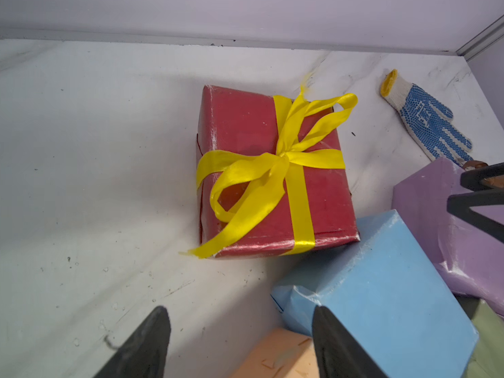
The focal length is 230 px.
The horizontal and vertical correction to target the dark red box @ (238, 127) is 1 centimeter to the left and 4 centimeters up.
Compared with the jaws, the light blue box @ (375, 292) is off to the right.
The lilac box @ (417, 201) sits 29 centimeters from the gripper's fingertips.
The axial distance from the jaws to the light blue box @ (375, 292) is 7 centimeters.
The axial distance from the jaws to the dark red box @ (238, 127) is 13 centimeters.
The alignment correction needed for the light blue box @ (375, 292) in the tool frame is 11 centimeters right and 7 centimeters down.
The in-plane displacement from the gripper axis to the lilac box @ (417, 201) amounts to 22 centimeters right and 5 centimeters down.
